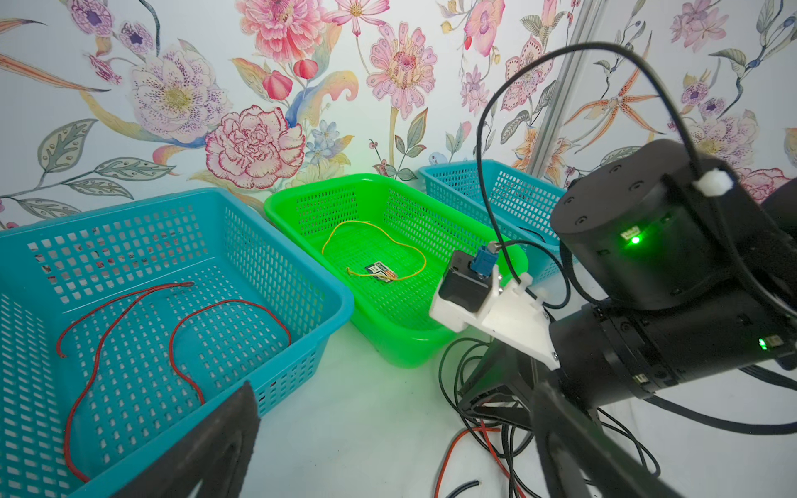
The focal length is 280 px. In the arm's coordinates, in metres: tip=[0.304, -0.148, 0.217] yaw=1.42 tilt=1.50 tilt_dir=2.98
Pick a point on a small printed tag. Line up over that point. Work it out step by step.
Small printed tag: pixel (377, 268)
Spot straight below the gripper: below the picture
Offset right in the picture ≈ -0.006 m
Offset up in the picture ≈ 0.334 m
Picture right, in the arm's axes = (cos(yaw), sin(yaw)) = (cos(1.42), sin(1.42)) = (0.150, 0.989)
Picture up, in the arm's axes = (-sin(yaw), cos(yaw)) = (-0.989, 0.150)
Move = offset right * picture right + offset up * picture up = -0.006 * (0.150, 0.989) + 0.334 * (-0.989, 0.150) = (-0.331, 0.044) m
Goal = tip + move = (0.304, -0.148) + (-0.331, 0.044) = (-0.027, -0.104) m
Length of the move = sqrt((-0.331)^2 + 0.044^2) = 0.334 m
Already lined up (within 0.02 m)? 0.334 >= 0.02, so no
